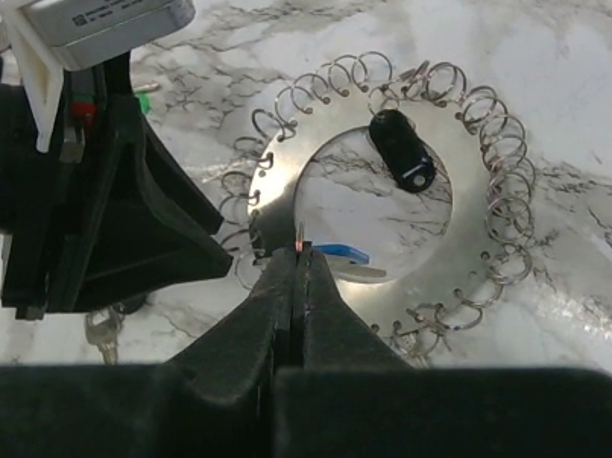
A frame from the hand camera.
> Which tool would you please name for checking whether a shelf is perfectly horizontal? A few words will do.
A spirit level
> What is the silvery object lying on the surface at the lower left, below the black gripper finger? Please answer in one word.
Key
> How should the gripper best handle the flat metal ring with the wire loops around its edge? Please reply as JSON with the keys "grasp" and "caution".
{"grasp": "pinch the flat metal band between the fingers", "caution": "avoid snagging the wire loops"}
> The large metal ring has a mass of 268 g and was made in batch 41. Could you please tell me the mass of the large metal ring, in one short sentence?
The large metal ring has a mass of 268 g.
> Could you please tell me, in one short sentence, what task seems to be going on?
A gripper seems to be reaching for keys at a metal ring lined with small wire loops.
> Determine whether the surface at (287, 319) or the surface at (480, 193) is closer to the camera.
Should be the surface at (287, 319).
